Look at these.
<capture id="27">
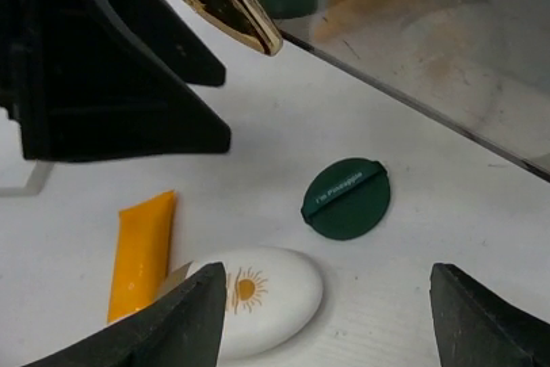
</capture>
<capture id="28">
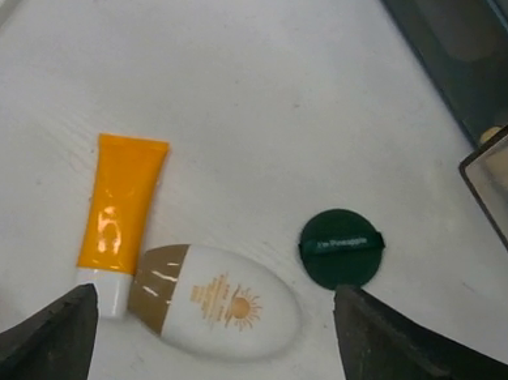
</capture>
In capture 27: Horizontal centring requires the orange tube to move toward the right.
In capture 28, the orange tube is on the left.
